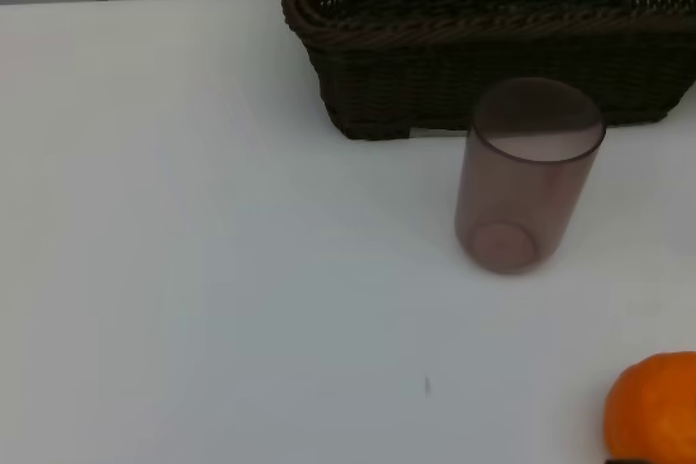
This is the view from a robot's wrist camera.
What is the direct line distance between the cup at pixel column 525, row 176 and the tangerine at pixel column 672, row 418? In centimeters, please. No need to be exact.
About 14 cm.
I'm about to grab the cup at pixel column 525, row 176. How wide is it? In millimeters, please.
About 65 mm.
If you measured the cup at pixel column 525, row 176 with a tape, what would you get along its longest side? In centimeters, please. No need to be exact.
About 12 cm.
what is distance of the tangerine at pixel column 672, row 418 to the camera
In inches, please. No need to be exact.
About 14 in.
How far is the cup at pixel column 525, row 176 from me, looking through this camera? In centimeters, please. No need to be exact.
About 40 cm.
